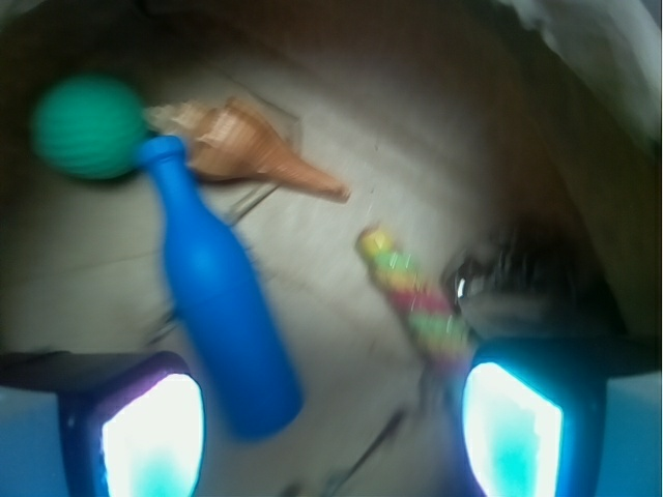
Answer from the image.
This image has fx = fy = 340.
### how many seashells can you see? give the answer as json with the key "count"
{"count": 1}

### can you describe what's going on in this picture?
a few loose items are lying on a pale surface: a green ball, a spiral seashell, a blue bottle and a colourful twisted stick. there's also a dark, shiny object on the right that's hard to make out. two brightly glowing gripper fingers poke in at the bottom, and the picture is a bit blurry.

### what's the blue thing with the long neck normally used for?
holding drinks or other liquids

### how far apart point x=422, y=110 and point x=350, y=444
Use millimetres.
151mm

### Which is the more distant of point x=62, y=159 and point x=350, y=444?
Point x=350, y=444

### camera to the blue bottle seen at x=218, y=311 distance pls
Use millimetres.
117mm

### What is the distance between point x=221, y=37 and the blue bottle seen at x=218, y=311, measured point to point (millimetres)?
120mm

